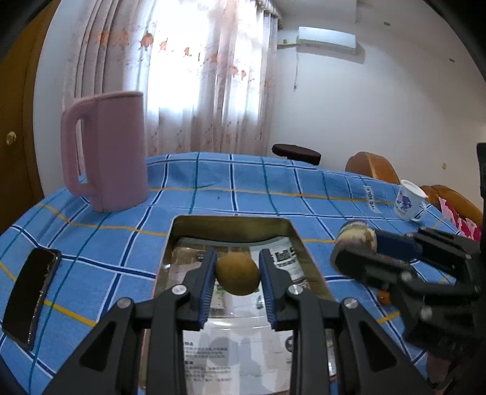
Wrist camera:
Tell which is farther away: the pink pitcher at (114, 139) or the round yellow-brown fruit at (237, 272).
pink pitcher
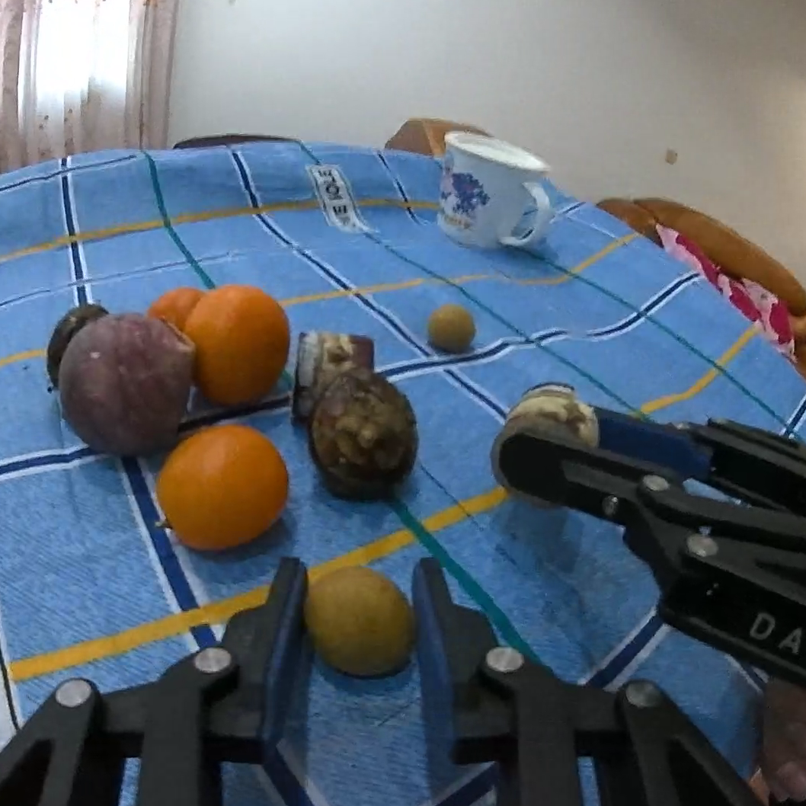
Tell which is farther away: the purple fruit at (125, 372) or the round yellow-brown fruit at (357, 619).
purple fruit
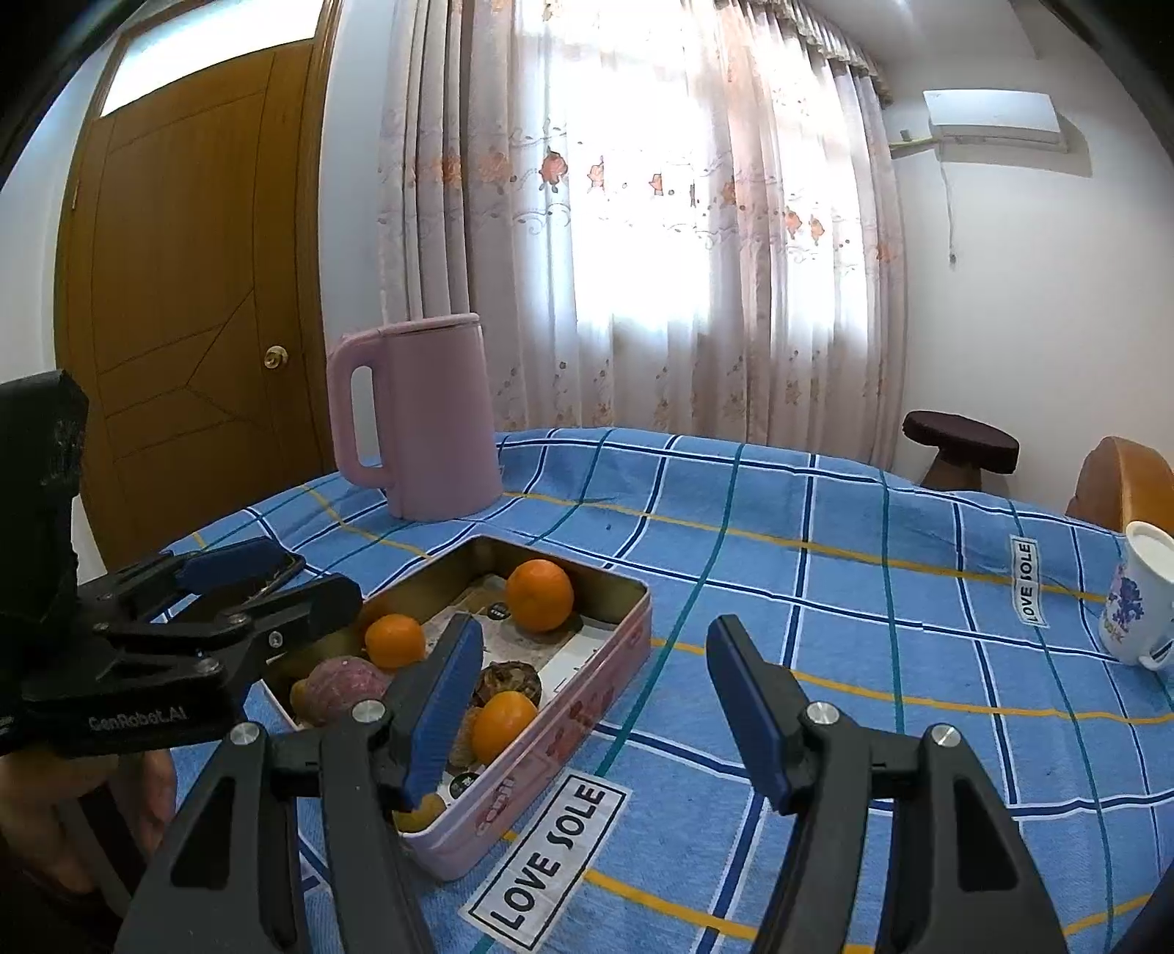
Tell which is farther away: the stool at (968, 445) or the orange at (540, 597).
stool
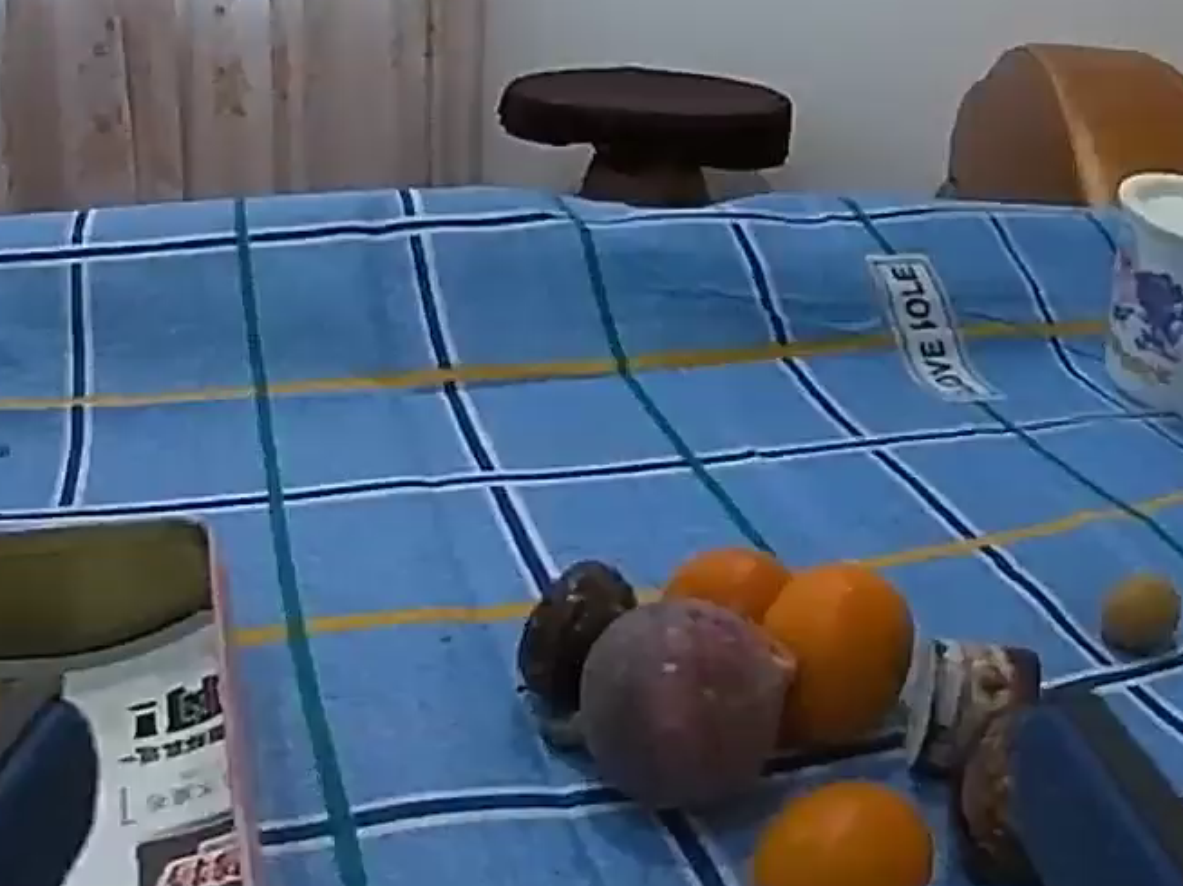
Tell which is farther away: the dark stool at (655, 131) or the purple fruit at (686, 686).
dark stool
